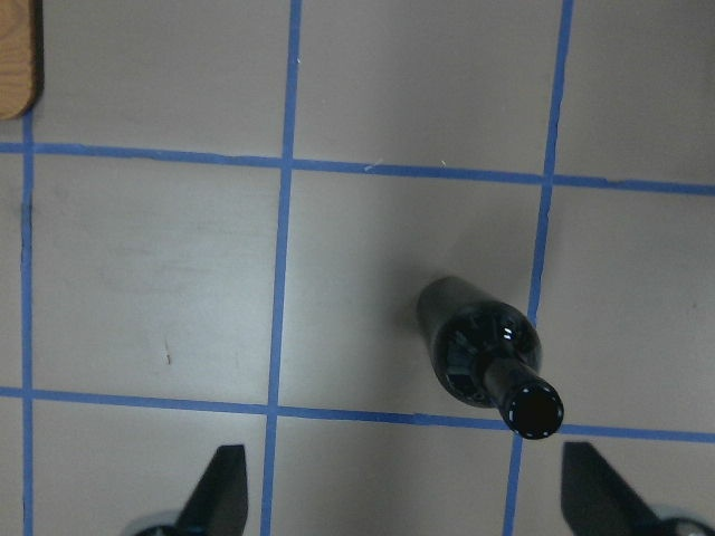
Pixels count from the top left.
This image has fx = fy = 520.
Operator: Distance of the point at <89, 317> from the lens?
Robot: 49.7 centimeters
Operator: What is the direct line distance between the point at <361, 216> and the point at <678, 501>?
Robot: 42.4 centimeters
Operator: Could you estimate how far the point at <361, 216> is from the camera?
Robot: 48.3 centimeters
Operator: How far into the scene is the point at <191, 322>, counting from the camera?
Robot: 49.6 centimeters
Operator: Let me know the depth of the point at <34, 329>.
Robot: 49.9 centimeters
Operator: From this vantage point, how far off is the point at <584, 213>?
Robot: 48.0 centimeters
